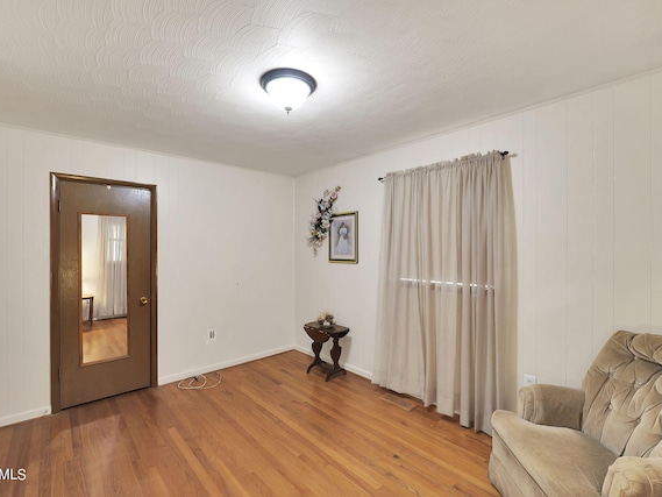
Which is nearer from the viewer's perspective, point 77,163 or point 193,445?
point 193,445

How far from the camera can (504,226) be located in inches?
99.5

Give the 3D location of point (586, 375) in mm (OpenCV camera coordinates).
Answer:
(1609, 796, 1992)

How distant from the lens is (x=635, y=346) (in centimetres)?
180

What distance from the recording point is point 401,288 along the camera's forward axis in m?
3.24

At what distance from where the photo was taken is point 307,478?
6.88ft

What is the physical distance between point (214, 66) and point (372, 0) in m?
1.01

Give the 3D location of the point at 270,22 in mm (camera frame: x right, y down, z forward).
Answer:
(-284, -1066, 1532)

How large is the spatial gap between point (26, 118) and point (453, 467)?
4.16 metres

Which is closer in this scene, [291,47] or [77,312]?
[291,47]

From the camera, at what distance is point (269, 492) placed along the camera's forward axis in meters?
1.99

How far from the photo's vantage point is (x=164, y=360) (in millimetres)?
3620

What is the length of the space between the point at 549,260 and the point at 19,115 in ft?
13.9

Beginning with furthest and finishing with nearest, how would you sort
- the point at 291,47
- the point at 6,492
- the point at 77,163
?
the point at 77,163, the point at 6,492, the point at 291,47

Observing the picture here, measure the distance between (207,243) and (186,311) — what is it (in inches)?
32.5

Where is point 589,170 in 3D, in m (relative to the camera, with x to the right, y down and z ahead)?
(1.75, -0.53, 2.15)

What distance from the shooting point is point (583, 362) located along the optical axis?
7.17ft

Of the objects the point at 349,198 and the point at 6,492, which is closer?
the point at 6,492

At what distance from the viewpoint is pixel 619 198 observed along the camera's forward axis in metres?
2.03

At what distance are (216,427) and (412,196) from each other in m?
2.71

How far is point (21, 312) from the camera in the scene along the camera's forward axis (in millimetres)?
2870

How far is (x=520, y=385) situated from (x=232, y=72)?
3017 mm

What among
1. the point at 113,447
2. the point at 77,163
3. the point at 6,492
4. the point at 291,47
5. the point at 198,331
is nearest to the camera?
the point at 291,47
